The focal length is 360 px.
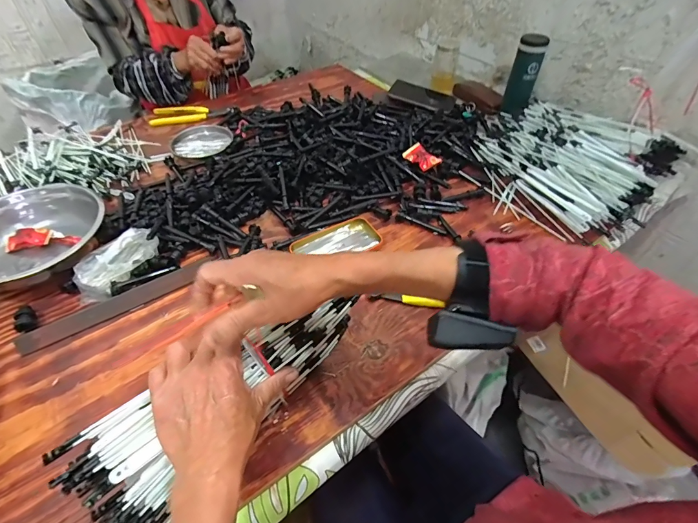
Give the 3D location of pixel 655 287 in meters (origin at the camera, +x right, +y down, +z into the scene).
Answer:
(0.219, 0.019, 0.257)

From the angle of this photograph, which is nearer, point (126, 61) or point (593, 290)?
point (593, 290)

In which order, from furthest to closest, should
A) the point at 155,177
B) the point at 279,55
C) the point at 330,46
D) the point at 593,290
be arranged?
1. the point at 279,55
2. the point at 330,46
3. the point at 155,177
4. the point at 593,290

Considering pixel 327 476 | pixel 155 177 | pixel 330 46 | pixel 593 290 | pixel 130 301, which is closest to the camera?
pixel 593 290

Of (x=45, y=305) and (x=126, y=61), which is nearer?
(x=45, y=305)

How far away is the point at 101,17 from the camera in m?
1.067

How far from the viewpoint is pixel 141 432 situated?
0.331 m

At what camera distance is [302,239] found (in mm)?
612

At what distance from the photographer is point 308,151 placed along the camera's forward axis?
30.61 inches

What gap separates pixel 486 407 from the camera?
1003mm

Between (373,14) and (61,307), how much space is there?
4.735 ft

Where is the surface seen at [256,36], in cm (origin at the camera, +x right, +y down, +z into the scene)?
(-49.2, -120.2, 192.2)

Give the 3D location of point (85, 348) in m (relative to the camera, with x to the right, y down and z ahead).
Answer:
(-0.361, 0.119, 0.494)

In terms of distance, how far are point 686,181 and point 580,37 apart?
16.35 inches

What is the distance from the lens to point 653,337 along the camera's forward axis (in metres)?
0.232

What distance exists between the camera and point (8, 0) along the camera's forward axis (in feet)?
4.302

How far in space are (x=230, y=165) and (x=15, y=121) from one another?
1.335 meters

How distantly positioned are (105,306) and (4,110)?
4.818 ft

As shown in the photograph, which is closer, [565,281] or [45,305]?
[565,281]

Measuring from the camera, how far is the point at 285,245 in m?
0.603

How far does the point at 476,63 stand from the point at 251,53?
0.763 meters

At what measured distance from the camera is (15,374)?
46.9 cm

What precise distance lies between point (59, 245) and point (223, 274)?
516 mm
